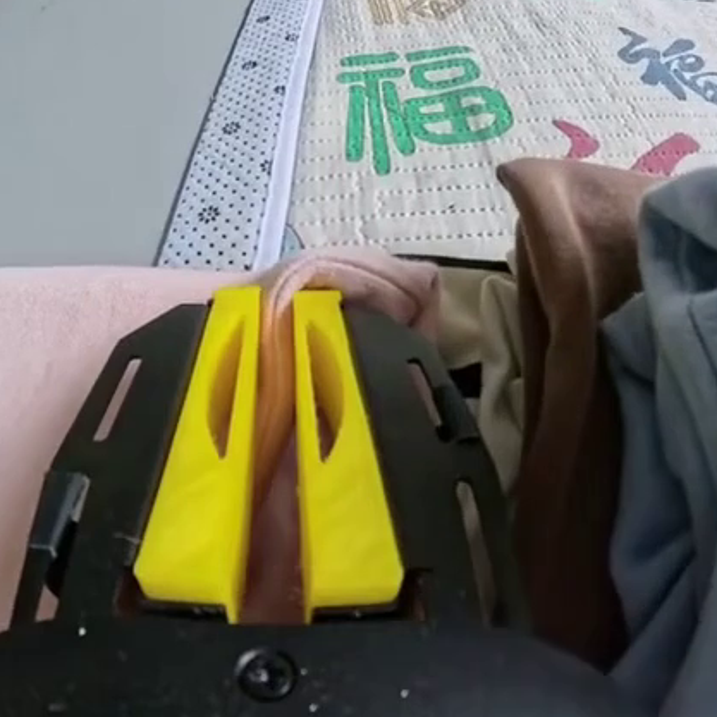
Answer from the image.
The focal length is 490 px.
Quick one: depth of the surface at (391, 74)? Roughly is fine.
0.27 metres
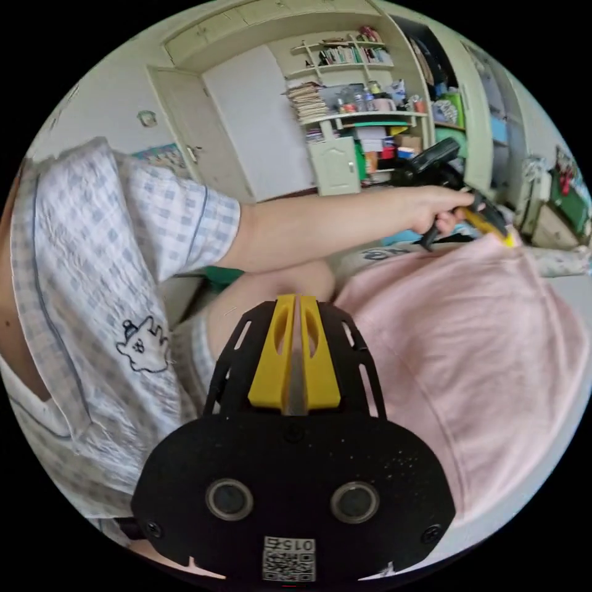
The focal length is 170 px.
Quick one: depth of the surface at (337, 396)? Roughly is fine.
0.06 metres
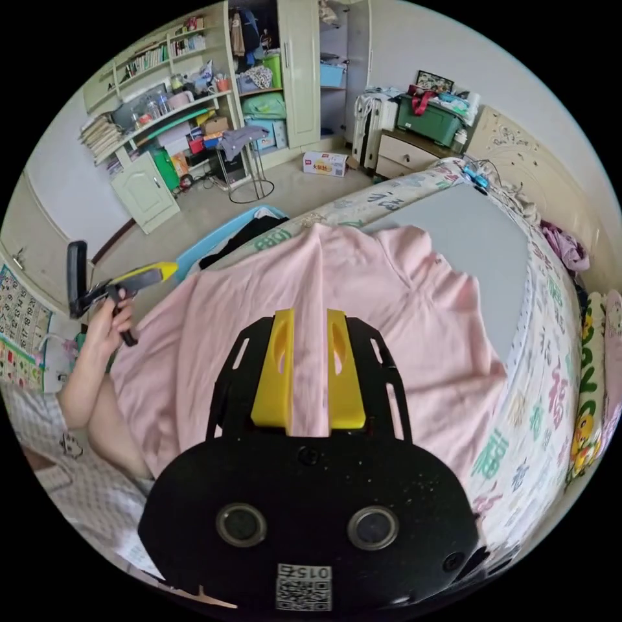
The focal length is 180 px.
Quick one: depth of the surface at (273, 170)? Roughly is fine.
1.51 metres
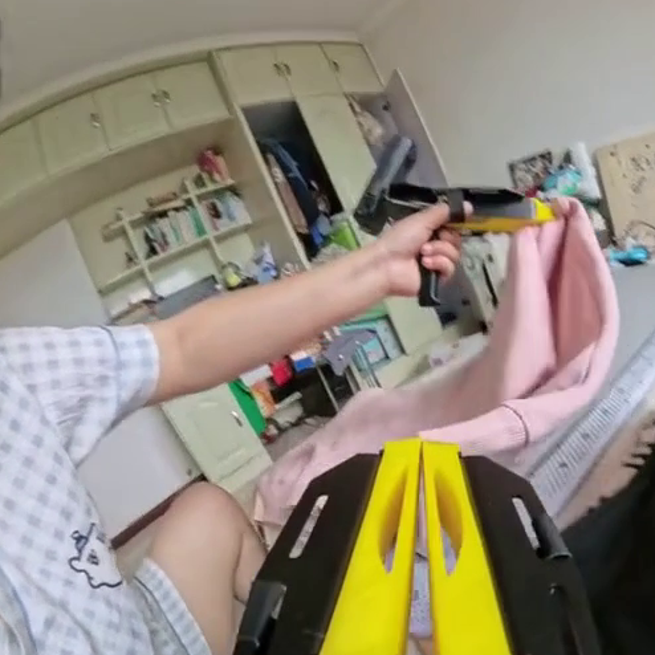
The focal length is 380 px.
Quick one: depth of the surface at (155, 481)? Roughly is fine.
2.75 metres
